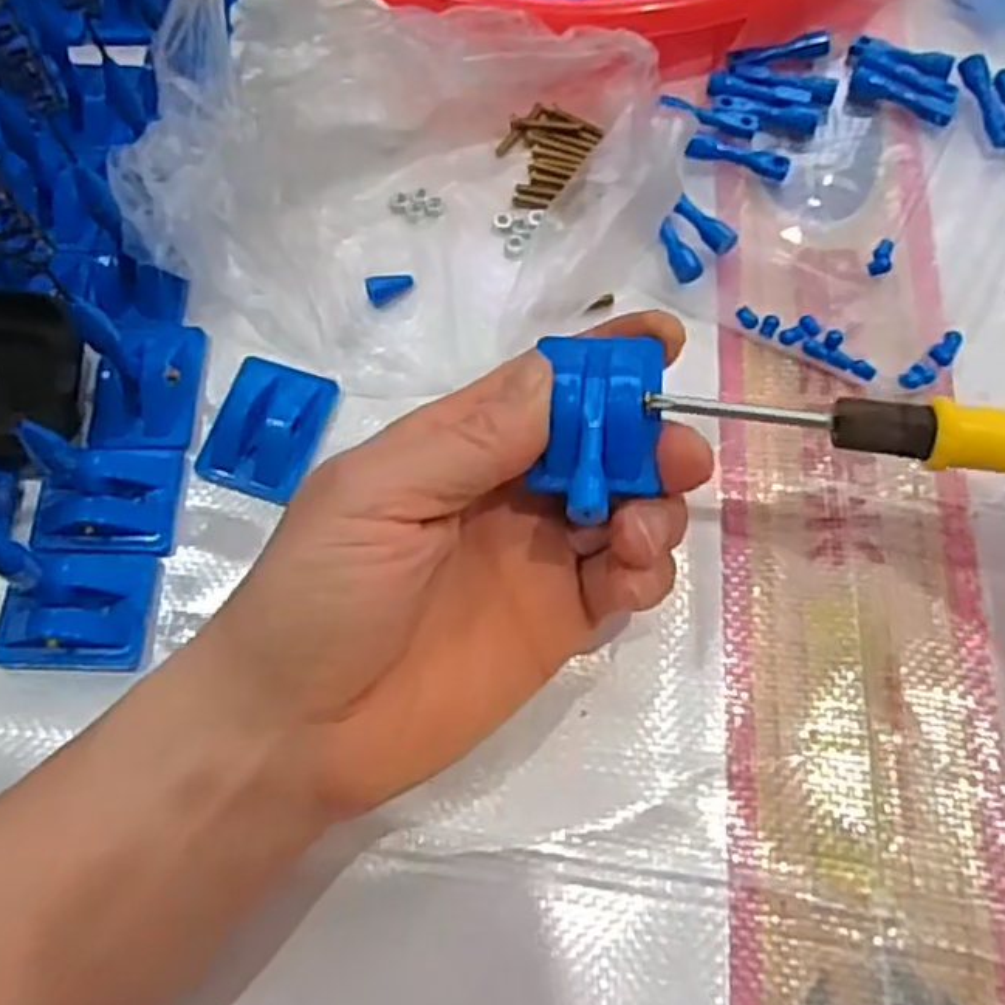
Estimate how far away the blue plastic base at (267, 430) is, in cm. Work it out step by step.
Endpoints: (294, 368), (240, 493)
Real size ≈ 4.4 cm
Size in the image = √((294 − 240)² + (493 − 368)²) = 136 px
Focal length ≈ 940 px
Depth = focal length × real size ÷ size in the image = 940 × 4.4 ÷ 136 = 30.4 cm
